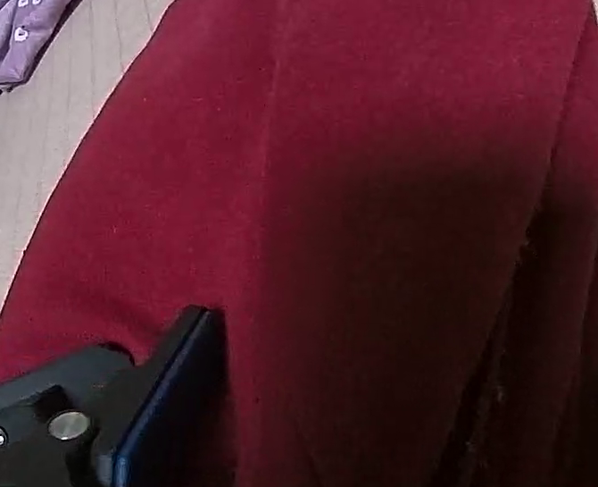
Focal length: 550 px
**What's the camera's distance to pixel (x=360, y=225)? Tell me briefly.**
Roughly 0.096 m from the viewpoint.

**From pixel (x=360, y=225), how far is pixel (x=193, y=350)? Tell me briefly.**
Straight line: 0.041 m.

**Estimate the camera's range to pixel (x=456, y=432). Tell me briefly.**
It's roughly 0.086 m from the lens.

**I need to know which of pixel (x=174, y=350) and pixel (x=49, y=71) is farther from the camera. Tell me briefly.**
Pixel (x=49, y=71) is the farther one.

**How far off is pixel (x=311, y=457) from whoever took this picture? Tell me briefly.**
Pixel (x=311, y=457) sits about 0.088 m away.

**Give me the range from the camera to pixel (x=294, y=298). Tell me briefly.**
That's 0.099 m.

